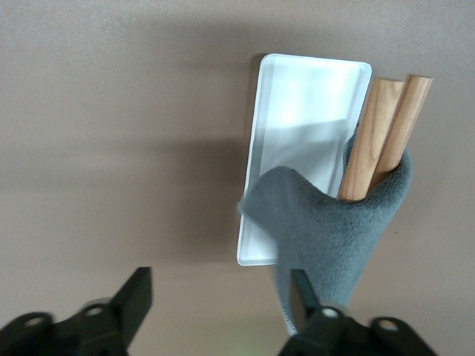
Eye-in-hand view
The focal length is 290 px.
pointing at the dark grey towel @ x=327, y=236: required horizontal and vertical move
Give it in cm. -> 6.8 cm right / 2.3 cm up
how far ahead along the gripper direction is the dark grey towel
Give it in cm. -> 2.7 cm
